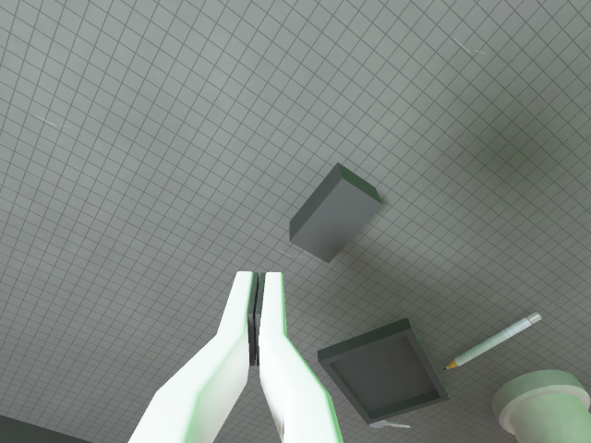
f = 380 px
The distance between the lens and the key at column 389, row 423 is 16 inches.
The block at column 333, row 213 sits 10 inches from the camera.
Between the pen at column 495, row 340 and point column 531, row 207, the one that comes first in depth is point column 531, row 207.
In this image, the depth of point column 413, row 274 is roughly 12 inches.
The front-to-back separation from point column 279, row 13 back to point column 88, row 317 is 5 inches.
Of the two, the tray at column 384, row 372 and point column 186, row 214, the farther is the tray at column 384, row 372.
